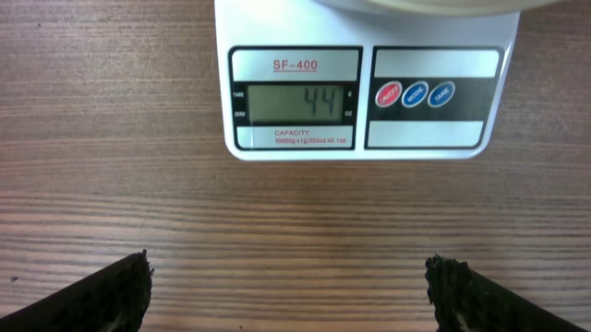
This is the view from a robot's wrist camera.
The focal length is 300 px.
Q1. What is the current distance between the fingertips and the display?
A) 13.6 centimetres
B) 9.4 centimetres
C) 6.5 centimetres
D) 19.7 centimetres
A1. B)

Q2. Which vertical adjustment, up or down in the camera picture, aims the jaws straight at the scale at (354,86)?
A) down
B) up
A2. B)

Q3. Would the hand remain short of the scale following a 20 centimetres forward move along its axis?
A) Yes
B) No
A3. B)

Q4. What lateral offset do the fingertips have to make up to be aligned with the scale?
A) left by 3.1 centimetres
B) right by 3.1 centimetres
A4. B)

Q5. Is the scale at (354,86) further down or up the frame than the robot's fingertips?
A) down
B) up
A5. B)

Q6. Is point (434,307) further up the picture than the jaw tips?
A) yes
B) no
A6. B)

